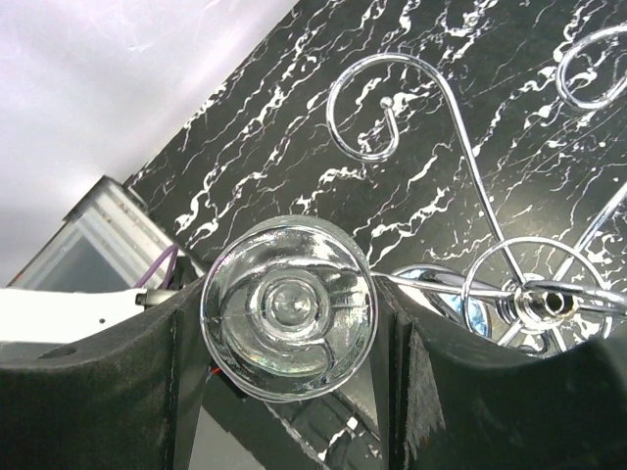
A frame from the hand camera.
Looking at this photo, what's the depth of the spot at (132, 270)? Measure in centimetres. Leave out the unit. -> 56.7
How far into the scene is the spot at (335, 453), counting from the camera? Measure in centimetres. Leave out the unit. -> 44.7
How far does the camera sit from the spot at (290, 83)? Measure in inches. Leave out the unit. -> 23.4
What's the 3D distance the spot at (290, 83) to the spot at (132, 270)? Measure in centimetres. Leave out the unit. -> 36.9
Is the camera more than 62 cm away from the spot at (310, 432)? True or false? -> False
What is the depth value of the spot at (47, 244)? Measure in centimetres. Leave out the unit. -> 61.0
